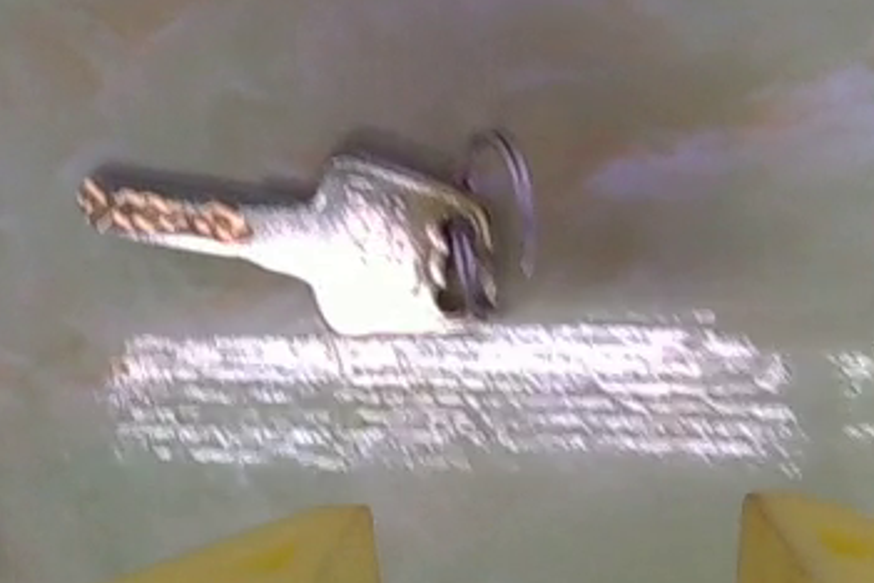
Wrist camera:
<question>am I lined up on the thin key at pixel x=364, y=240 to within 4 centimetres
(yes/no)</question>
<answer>Yes.</answer>
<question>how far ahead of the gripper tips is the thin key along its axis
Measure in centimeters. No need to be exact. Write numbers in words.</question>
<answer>Three centimetres.</answer>
